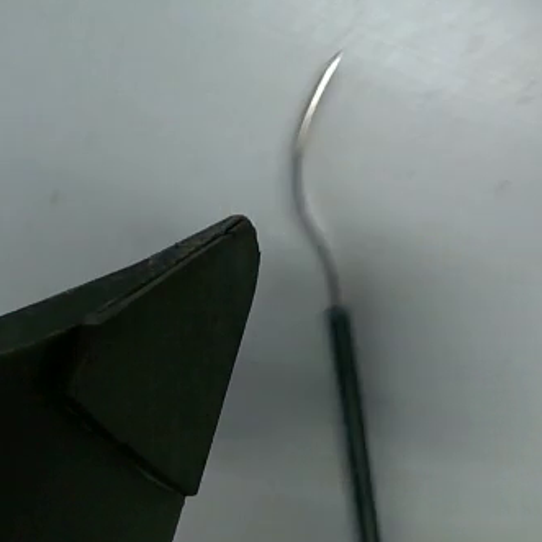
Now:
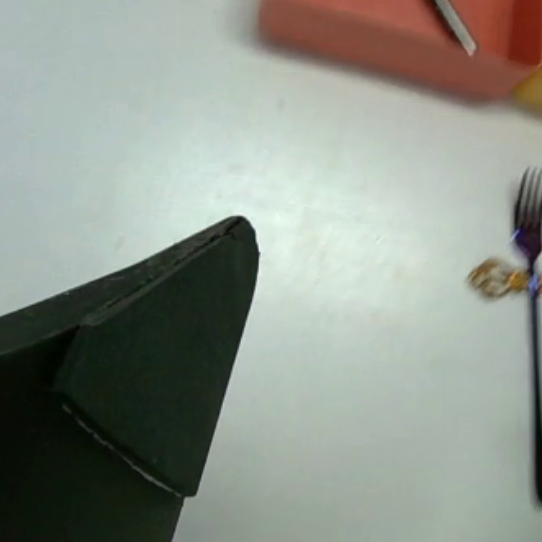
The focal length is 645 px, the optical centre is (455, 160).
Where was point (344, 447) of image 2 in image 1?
[351, 275]
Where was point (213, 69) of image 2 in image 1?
out of view
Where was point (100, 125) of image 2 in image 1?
out of view
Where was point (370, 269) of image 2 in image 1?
[432, 31]
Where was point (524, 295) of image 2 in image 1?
out of view
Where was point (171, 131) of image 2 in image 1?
out of view
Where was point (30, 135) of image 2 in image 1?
out of view
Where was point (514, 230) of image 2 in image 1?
out of view
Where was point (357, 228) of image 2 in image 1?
out of view
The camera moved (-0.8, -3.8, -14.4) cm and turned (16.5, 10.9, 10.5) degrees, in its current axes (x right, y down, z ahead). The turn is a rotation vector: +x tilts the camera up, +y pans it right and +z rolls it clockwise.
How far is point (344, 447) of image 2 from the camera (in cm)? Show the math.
Match in image 1: (351, 275)
Lens distortion: small
Corrected for the turn = (351, 275) rotated by (-16.5, -10.9, -10.5) degrees = (246, 528)
Parallax in x = 246 - 344 = -98 px
Pixels from centre = 246 - 455 = -209 px
Depth = (focal length * move right - pixels from centre * move ahead) / parallax = (645 * (-0.8) - (-209) * (-14.4)) / (-98) = (-516 - 3009.6) / (-98) = -3525.6 / (-98) = 36.0 cm
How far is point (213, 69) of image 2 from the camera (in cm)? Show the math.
Match in image 1: out of view, so can't triangulate
Depth: about 40.1 cm
